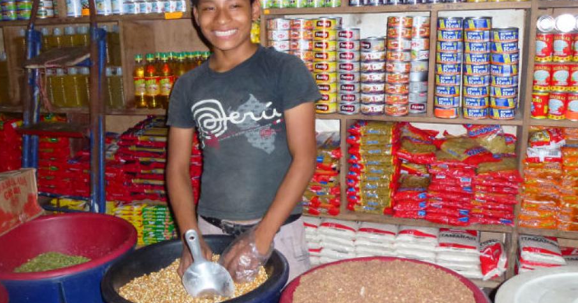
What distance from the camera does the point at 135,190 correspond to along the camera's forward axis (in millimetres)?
2734

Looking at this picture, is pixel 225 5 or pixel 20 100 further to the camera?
pixel 20 100

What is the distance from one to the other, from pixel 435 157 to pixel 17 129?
7.24 ft

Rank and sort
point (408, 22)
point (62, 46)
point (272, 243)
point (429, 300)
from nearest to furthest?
1. point (429, 300)
2. point (272, 243)
3. point (408, 22)
4. point (62, 46)

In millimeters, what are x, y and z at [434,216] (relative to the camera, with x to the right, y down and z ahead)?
(742, 330, 2327)

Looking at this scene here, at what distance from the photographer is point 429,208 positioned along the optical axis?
233cm

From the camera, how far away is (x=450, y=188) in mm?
2277

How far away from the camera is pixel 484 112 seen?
7.06 feet

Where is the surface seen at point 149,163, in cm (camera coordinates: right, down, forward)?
(-81, 7, 268)

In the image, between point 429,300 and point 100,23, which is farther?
point 100,23

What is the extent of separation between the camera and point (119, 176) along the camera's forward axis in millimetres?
2730

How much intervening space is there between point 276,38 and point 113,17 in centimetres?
95

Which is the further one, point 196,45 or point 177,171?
point 196,45

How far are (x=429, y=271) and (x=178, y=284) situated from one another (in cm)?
65

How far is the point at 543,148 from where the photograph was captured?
7.22ft

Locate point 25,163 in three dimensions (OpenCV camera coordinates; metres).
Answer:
(-1.49, 0.07, 2.64)

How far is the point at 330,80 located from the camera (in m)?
2.30

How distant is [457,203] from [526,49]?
0.82 meters

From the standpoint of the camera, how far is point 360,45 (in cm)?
228

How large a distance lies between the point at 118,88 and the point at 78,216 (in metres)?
1.18

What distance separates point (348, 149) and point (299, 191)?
111 cm

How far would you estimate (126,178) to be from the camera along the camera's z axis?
8.99ft

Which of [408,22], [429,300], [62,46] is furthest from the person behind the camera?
[62,46]
